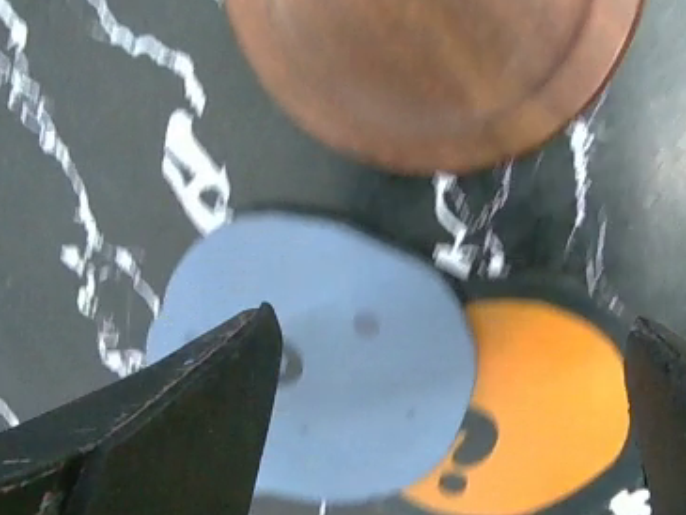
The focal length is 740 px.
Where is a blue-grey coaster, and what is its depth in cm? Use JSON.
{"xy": [376, 388], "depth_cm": 18.7}
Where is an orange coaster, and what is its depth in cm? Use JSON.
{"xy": [542, 435], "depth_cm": 19.5}
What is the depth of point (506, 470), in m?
0.200
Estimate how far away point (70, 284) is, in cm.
19.0
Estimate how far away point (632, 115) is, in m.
0.165
